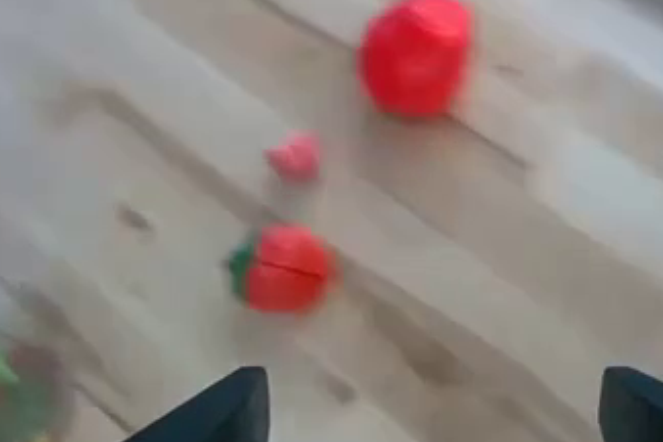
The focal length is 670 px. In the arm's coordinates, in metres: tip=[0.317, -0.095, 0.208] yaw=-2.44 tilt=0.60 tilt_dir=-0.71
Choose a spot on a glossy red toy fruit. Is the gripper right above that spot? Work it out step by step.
Glossy red toy fruit: pixel (422, 31)
Spot straight below the gripper: (460, 423)
Error right in the picture ≈ -0.014 m
Error up in the picture ≈ 0.176 m
Picture right, in the arm's axes = (cos(yaw), sin(yaw)) = (cos(-2.44), sin(-2.44)) = (-0.764, -0.645)
Picture up, in the arm's axes = (-sin(yaw), cos(yaw)) = (0.645, -0.764)
Move = error right · picture right + error up · picture up = -0.014 · (-0.764, -0.645) + 0.176 · (0.645, -0.764) = (0.124, -0.125) m
New position = tip + move = (0.317, -0.095) + (0.124, -0.125) = (0.441, -0.220) m
Length of the move = √(0.124² + (-0.125)²) = 0.176 m
Lined up (within 0.02 m)? 0.176 ≥ 0.02, so no
